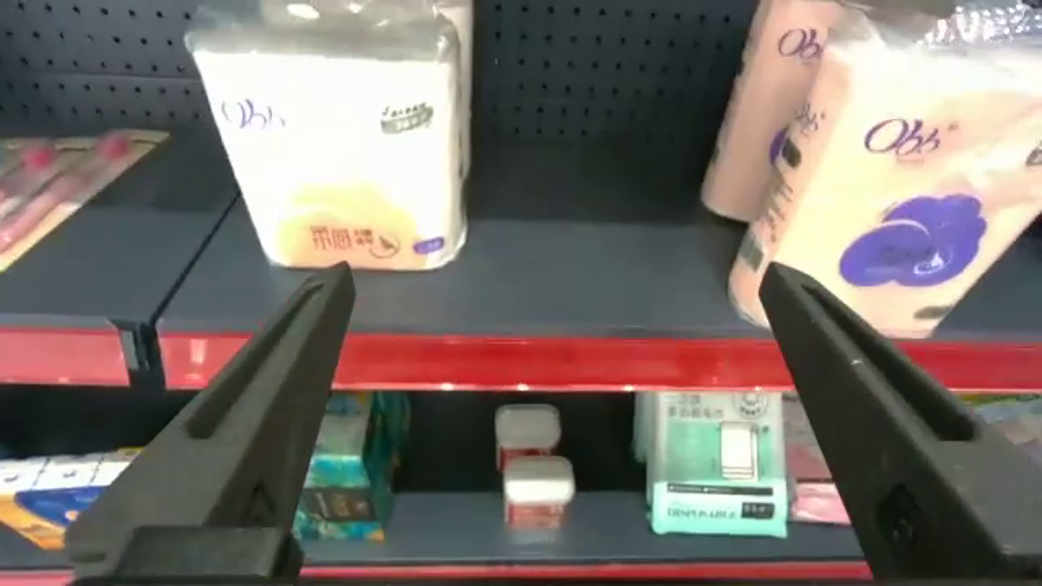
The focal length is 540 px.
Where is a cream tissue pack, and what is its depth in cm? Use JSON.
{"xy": [331, 72], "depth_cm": 32.0}
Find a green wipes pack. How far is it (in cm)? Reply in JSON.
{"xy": [718, 489], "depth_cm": 68.0}
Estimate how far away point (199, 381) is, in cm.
36.9
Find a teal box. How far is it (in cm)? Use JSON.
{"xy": [345, 505], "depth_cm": 58.1}
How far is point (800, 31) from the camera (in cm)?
39.7
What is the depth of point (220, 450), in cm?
7.7
